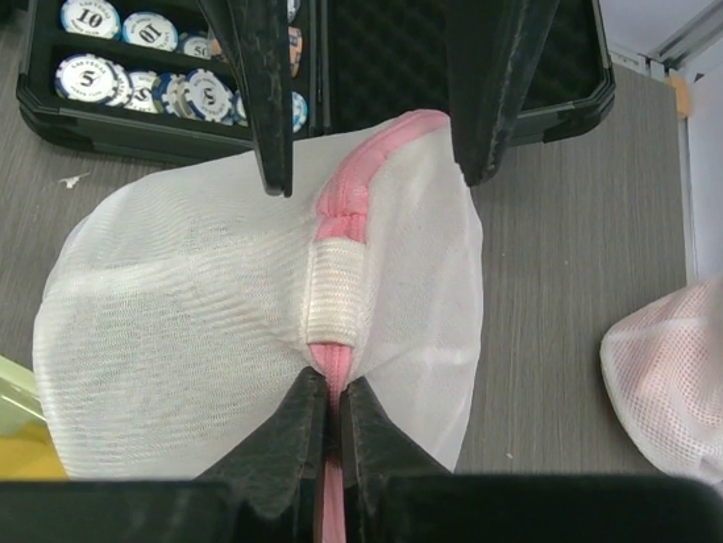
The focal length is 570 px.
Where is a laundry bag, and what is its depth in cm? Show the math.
Position in the image: (690, 357)
Edge pixels: (674, 292), (721, 479)
Span in the image = √((721 − 674)² + (479 − 292)²) = 193 px
True span ≈ 16.4 cm
Depth = focal length × true span / span in the image = 570 × 16.4 / 193 = 48.4 cm
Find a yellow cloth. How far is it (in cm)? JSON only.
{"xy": [16, 456], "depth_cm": 34.4}
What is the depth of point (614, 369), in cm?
50.5
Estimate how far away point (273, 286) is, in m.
0.152
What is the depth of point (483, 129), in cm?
12.3
